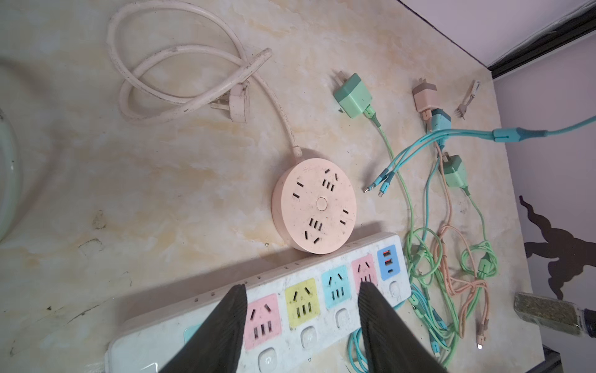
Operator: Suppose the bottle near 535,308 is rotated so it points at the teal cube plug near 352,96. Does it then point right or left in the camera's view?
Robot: Left.
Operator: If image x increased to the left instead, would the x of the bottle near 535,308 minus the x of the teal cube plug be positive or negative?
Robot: Negative.
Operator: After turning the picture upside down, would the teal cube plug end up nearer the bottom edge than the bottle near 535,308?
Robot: Yes.
